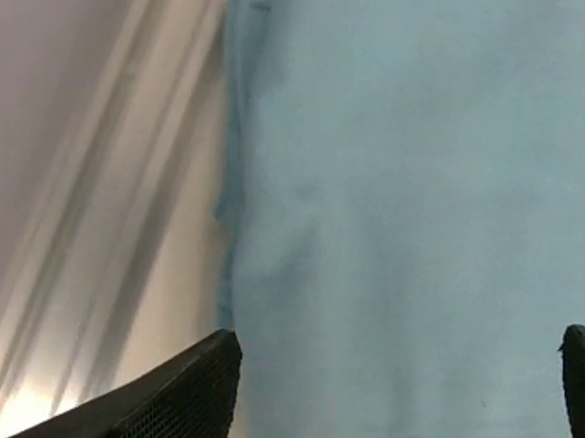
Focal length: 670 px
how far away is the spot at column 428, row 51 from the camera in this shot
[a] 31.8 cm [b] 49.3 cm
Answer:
a
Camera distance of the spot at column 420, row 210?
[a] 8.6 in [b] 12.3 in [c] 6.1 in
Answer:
b
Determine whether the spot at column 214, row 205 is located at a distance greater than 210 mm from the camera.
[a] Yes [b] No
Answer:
a
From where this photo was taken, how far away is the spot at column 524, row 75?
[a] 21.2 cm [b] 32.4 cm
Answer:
b
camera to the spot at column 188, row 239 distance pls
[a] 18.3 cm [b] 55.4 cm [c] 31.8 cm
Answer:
c
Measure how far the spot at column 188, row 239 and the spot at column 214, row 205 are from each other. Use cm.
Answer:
2.0 cm
